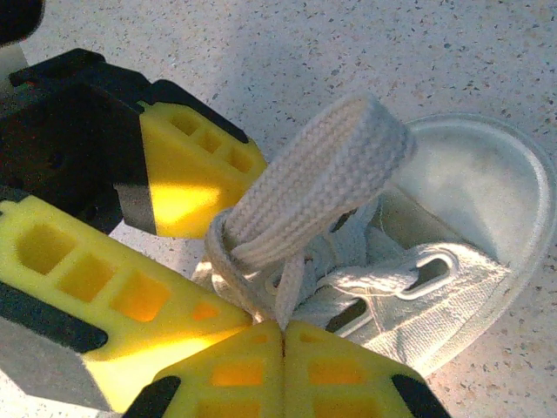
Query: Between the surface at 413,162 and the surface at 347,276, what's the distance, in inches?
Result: About 2.0 inches, straight-line.
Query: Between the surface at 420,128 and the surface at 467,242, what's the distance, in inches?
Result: About 1.9 inches, straight-line.
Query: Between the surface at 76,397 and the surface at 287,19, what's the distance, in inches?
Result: About 9.4 inches, straight-line.
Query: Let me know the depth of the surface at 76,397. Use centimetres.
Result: Around 8.5 centimetres.
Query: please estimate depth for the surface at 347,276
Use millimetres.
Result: 116 millimetres, roughly.
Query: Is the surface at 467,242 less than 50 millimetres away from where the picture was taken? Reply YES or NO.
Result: NO
